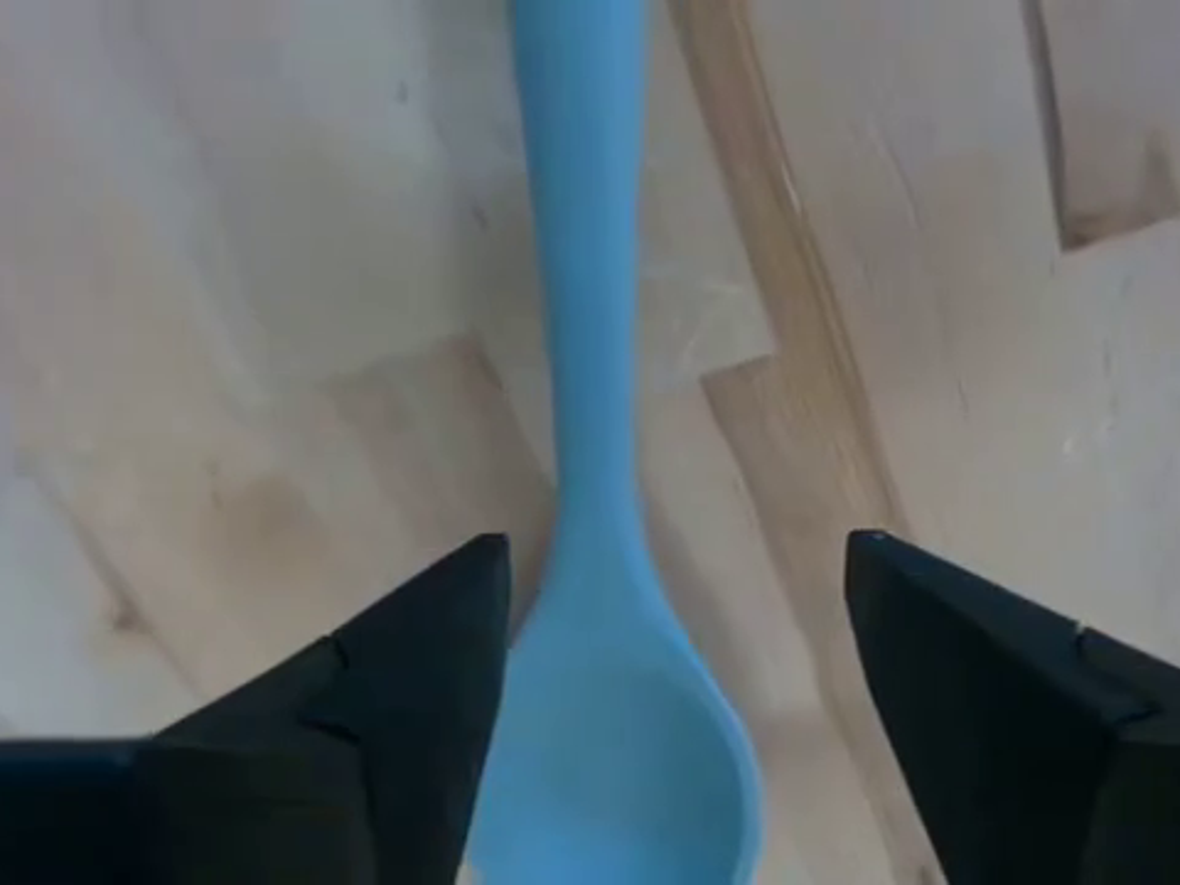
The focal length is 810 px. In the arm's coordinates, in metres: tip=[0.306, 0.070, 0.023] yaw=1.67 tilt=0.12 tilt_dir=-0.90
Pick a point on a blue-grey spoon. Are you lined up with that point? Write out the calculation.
Blue-grey spoon: at (586, 492)
Spot straight below the gripper: (701, 477)
Error right in the image ≈ -0.018 m
Error up in the image ≈ 0.001 m
Image right, in the arm's axes = (cos(yaw), sin(yaw)) = (cos(1.67), sin(1.67)) = (-0.099, 0.995)
Image up, in the arm's axes = (-sin(yaw), cos(yaw)) = (-0.995, -0.099)
Move = error right × image right + error up × image up = -0.018 × (-0.099, 0.995) + 0.001 × (-0.995, -0.099) = (0.001, -0.018) m
New position = tip + move = (0.306, 0.070) + (0.001, -0.018) = (0.307, 0.052) m
Length of the move = √(0.001² + (-0.018)²) = 0.018 m
Lined up (within 0.02 m)? 0.018 < 0.02, so yes
